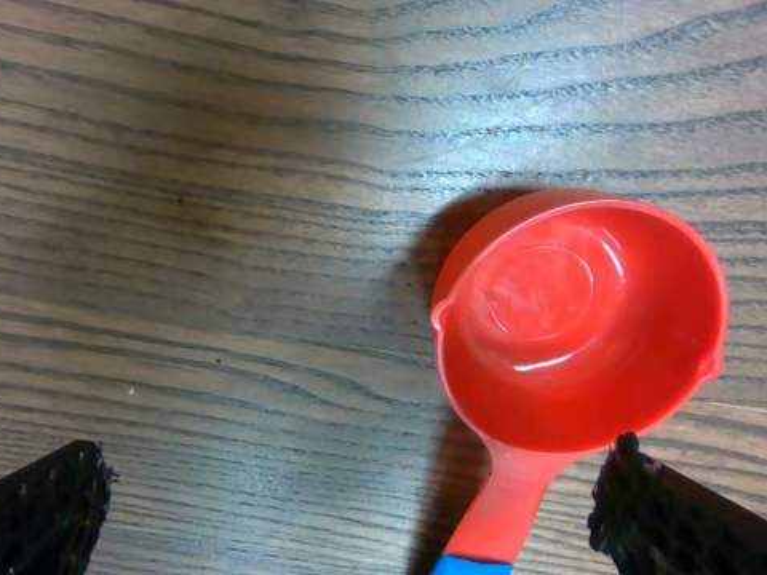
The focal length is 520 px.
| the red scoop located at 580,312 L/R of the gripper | right |
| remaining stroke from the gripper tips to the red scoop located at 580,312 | 2.1 inches |
